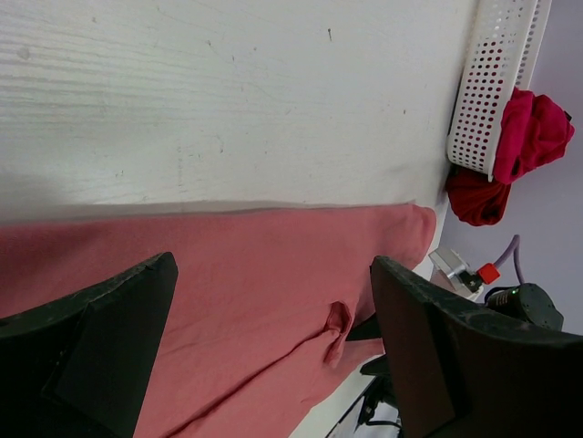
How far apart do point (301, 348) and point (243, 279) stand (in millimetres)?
148

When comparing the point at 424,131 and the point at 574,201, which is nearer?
the point at 424,131

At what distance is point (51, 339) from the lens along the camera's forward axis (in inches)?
2.86

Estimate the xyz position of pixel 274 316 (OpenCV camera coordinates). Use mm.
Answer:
(-9, 83, 320)

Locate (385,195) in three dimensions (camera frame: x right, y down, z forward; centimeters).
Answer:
(13.4, -3.6, 47.6)

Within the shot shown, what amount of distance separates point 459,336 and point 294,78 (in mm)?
231

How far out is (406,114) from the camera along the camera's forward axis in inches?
18.12

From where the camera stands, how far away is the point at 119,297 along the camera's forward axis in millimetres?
102

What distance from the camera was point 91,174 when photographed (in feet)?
0.541

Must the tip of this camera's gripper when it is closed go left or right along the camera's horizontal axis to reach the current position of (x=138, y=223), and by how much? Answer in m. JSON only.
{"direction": "left", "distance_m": 0.070}

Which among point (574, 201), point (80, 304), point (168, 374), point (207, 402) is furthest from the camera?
point (574, 201)

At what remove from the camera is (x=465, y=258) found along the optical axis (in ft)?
2.852

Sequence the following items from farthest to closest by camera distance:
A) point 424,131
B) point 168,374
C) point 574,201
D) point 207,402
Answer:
point 574,201
point 424,131
point 207,402
point 168,374

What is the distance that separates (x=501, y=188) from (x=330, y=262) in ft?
1.525

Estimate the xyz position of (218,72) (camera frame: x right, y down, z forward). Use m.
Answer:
(-0.039, -0.087, 0.207)

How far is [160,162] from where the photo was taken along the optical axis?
0.192 meters

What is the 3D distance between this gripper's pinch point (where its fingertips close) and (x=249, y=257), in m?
0.116

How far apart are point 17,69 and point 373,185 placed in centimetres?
36.6

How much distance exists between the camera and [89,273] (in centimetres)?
16.9

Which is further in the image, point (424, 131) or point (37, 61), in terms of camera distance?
point (424, 131)

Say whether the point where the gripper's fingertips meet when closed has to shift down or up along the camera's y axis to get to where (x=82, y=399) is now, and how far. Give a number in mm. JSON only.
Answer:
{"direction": "down", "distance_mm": 25}

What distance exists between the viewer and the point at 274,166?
0.891 ft

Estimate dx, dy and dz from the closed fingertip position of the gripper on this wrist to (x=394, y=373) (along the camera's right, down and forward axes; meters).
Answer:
(0.042, 0.033, -0.032)

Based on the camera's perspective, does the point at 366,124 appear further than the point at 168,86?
Yes

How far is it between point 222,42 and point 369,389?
66.6cm

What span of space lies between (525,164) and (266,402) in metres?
0.563

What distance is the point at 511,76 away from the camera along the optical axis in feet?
1.811
